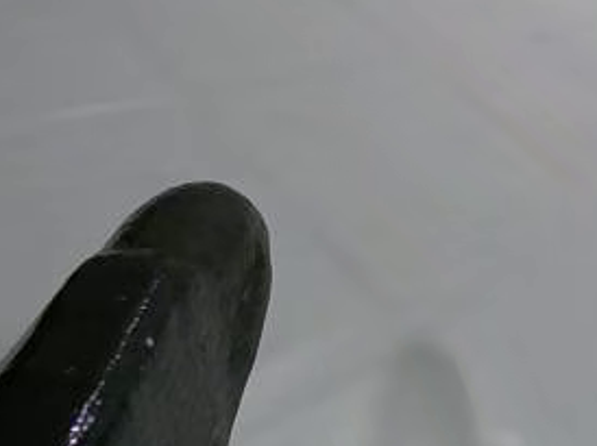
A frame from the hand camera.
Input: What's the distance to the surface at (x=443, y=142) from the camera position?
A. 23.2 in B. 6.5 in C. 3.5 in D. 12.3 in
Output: D.
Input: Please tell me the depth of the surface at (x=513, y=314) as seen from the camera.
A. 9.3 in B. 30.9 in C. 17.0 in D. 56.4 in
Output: A.
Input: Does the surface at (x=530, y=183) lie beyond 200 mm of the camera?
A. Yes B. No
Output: A.
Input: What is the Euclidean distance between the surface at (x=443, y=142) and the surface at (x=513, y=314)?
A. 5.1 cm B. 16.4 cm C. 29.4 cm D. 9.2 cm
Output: D.
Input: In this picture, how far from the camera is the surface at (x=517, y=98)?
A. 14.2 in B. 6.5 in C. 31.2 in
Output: A.
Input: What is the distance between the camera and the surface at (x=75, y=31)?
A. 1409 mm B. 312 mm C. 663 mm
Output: B.
